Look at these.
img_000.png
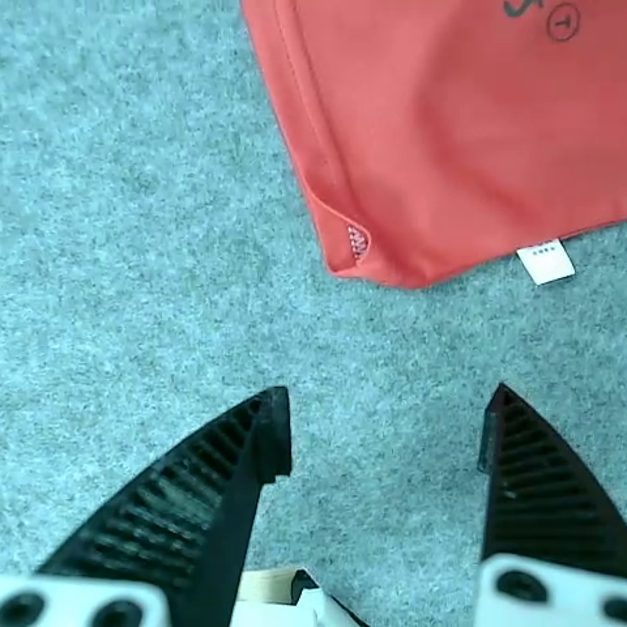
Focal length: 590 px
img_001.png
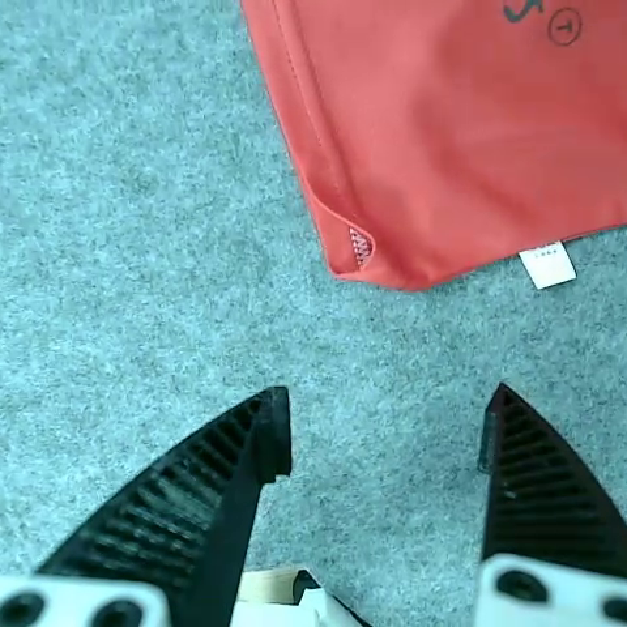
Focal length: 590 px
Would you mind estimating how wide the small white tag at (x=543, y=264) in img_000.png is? About 0.016 meters.
